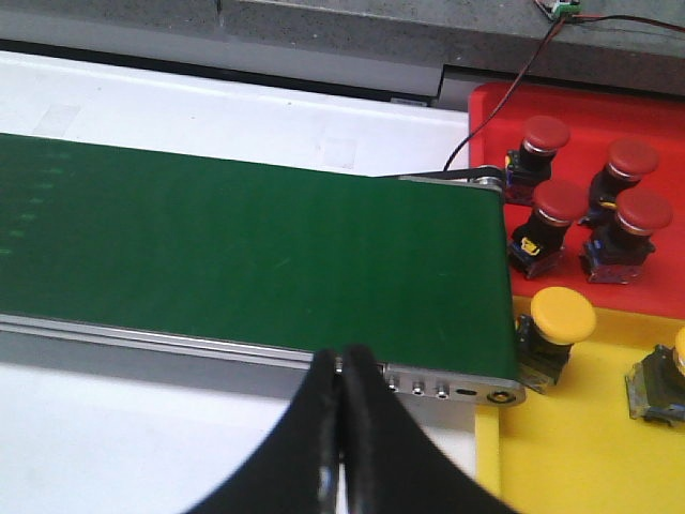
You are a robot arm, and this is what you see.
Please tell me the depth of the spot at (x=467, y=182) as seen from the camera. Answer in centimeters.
39.2 centimeters
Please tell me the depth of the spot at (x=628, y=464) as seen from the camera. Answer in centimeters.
33.7 centimeters
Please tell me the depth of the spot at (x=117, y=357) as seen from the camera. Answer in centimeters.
37.1 centimeters
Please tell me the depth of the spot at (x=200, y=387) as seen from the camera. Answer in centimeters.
36.1 centimeters
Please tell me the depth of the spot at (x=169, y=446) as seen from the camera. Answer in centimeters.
33.5 centimeters
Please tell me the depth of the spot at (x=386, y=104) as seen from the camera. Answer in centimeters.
56.1 centimeters
